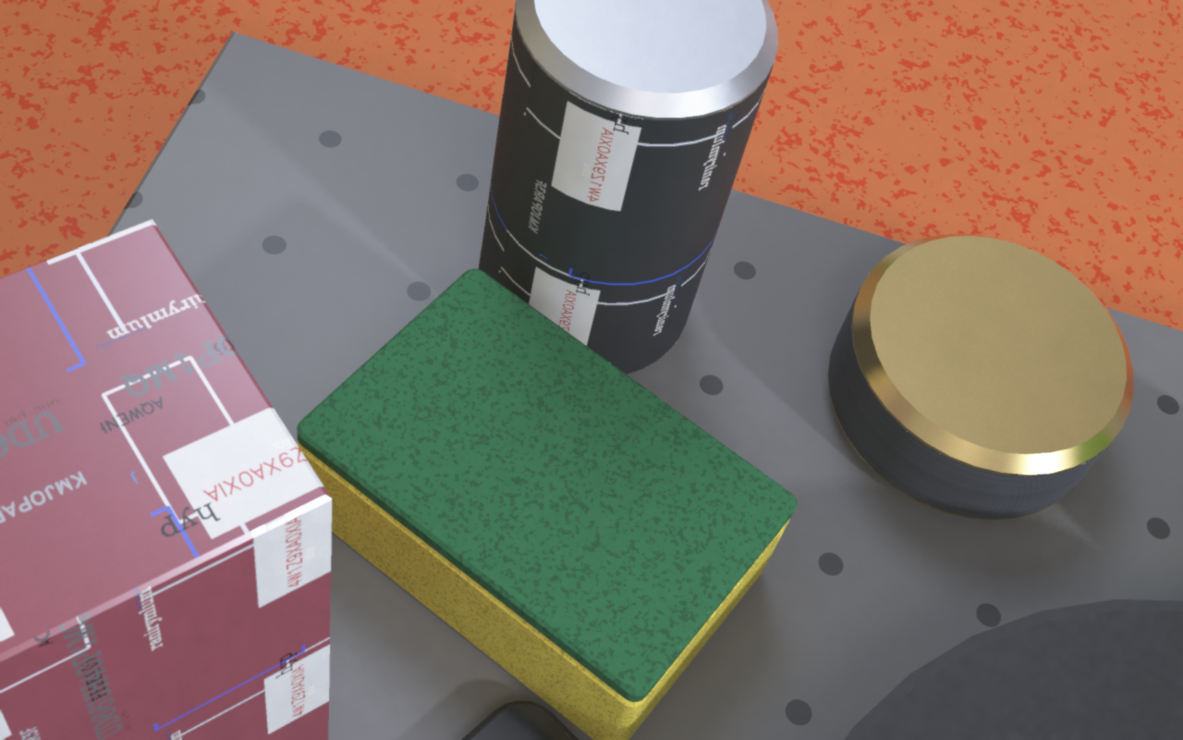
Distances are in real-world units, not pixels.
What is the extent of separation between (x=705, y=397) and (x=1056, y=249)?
37.78 inches

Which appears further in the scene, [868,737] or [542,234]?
[542,234]

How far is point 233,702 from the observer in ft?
0.978

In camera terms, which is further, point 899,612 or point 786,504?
point 899,612

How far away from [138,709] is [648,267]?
19.3cm

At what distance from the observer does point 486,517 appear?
390 mm

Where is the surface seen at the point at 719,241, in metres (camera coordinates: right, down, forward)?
(0.041, -0.041, 0.503)

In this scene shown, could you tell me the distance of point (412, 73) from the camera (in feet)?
4.435

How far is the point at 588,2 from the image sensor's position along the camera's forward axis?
0.380 meters

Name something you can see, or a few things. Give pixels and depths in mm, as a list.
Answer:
- sponge (542, 502): 394 mm

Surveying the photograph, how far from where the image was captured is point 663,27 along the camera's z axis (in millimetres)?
379

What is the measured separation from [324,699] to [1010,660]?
6.87 inches

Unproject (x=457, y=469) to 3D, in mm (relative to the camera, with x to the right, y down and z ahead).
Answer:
(-34, 25, 396)

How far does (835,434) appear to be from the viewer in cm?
46.8

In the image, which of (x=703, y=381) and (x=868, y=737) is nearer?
(x=868, y=737)

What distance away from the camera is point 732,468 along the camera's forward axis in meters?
0.408

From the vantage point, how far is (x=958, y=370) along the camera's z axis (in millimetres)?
444

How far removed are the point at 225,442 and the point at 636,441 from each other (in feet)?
0.549
